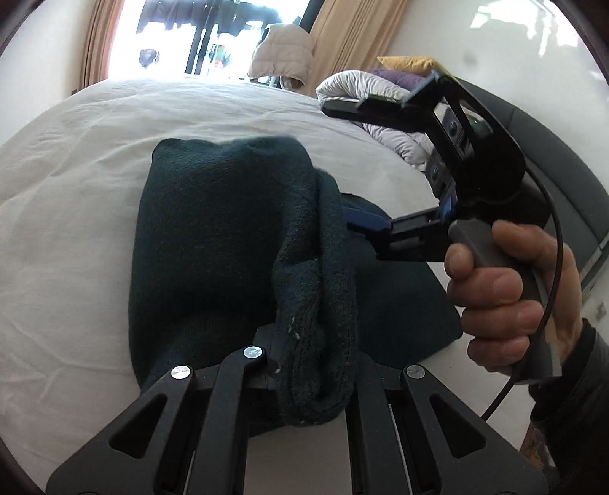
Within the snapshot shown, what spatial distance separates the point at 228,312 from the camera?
128 millimetres

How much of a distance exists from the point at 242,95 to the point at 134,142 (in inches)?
25.61

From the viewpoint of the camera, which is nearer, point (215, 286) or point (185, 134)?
point (215, 286)

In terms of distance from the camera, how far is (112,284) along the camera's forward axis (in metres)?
0.15

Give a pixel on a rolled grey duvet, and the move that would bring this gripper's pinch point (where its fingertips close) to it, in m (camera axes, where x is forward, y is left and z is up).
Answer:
(353,83), offset (0.730, -0.249, 0.781)

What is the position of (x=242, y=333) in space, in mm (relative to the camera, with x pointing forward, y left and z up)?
(123, 32, -50)

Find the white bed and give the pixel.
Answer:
[76,182]

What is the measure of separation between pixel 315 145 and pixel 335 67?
1624mm

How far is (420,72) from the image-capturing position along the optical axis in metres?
0.74

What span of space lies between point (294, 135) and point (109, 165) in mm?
452

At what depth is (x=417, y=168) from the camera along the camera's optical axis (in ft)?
2.42

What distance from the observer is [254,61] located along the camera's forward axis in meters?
1.30

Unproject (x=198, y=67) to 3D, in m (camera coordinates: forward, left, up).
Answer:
(1.449, 0.882, 1.570)

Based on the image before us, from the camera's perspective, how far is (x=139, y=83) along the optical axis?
0.65 meters

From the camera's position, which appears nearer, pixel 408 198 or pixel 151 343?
pixel 151 343

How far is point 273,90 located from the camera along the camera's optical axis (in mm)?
1123

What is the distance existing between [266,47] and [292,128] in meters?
1.32

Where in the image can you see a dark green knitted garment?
(213, 243)

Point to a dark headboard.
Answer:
[563,167]

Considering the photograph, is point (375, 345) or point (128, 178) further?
point (128, 178)

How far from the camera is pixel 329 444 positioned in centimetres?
11.8
